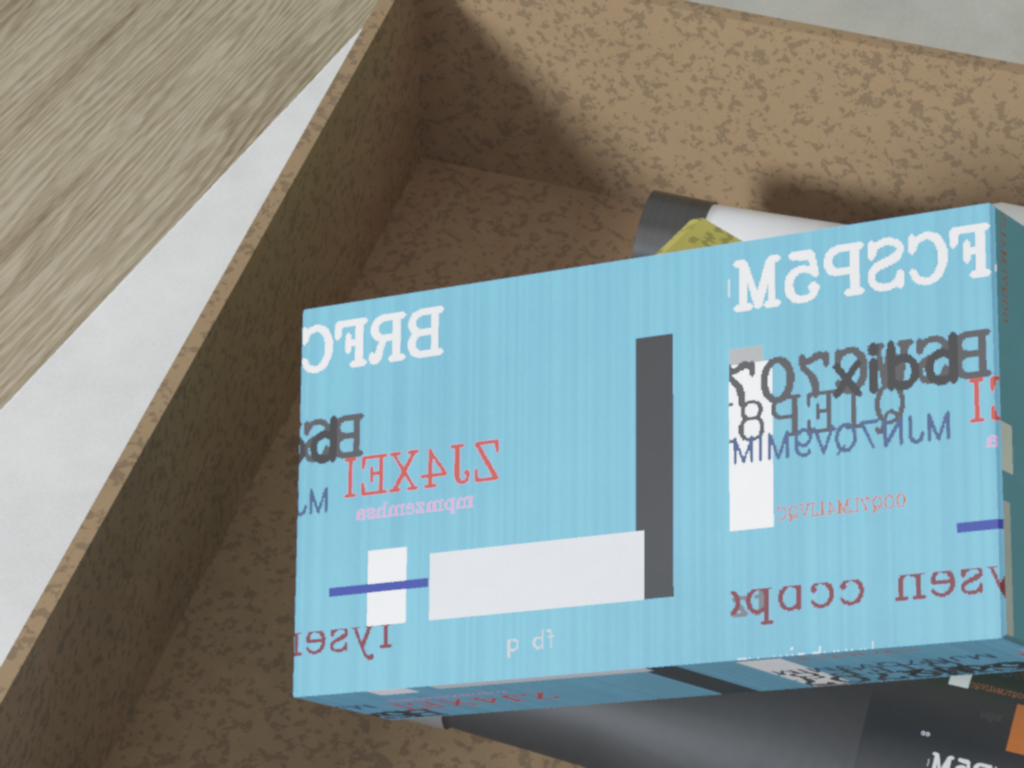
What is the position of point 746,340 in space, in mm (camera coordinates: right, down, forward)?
(48, -9, 671)

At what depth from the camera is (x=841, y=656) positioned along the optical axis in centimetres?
65.1

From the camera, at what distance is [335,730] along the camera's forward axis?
803 millimetres

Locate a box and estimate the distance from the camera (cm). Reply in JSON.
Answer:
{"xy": [669, 475], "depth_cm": 67.4}

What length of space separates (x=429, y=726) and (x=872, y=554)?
0.189 meters

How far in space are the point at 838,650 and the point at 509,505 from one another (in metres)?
0.085

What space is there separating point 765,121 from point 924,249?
0.264 m

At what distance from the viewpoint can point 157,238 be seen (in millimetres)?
2245

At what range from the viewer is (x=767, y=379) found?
0.667 meters

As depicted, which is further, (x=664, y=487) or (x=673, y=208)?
(x=673, y=208)

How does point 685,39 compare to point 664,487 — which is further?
point 685,39

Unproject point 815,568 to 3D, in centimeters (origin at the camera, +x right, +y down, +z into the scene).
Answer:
(6.1, 3.7, 65.2)

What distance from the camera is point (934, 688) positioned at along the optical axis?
73.4 centimetres

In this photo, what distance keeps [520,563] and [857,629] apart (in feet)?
0.264

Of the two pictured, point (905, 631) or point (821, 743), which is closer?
point (905, 631)

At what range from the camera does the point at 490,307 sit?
2.317 ft

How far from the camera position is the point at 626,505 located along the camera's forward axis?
67.8cm

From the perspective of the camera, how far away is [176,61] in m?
2.388
